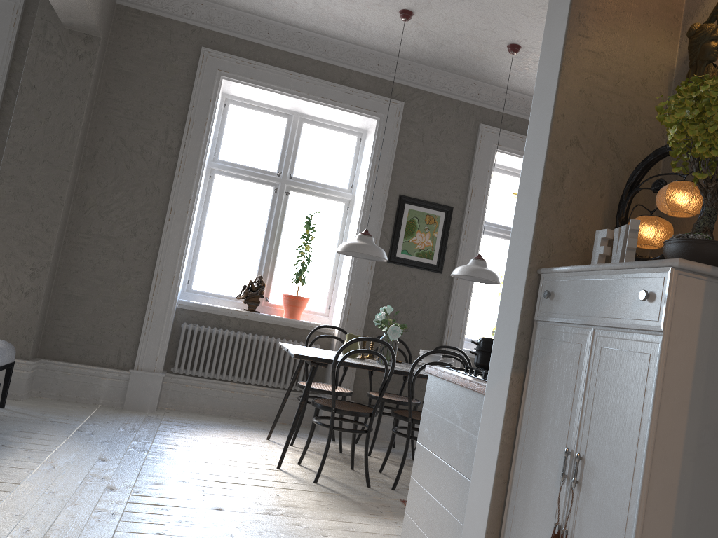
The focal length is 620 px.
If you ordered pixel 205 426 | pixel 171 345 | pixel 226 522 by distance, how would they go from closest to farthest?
pixel 226 522, pixel 205 426, pixel 171 345

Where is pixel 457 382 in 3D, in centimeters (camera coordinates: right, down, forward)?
(30, 47, 258)

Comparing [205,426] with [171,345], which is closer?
[205,426]

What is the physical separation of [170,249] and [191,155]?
780 millimetres

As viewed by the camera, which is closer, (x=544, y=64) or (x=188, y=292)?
(x=544, y=64)

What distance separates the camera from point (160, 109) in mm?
5016

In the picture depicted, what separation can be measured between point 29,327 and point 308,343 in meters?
2.16

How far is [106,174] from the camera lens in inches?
193

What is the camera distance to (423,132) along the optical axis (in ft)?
18.4

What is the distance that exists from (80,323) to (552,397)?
4.10m

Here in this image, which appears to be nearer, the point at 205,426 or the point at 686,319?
the point at 686,319

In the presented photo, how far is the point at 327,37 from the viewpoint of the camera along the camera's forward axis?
522 centimetres

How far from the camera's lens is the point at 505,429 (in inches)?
80.7

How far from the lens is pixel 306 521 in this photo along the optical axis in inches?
119

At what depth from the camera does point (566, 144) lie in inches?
84.5

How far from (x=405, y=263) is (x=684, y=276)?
13.3ft

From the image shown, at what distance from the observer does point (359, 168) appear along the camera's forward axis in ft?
19.1

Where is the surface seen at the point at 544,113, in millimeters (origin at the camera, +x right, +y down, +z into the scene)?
(562, -550, 2200)

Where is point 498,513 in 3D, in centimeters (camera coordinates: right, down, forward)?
(37, 80, 203)

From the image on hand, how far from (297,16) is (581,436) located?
14.1ft

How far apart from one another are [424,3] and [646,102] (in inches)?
103

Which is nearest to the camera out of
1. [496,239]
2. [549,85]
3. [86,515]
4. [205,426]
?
[549,85]

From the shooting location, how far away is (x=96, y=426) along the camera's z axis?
415 cm
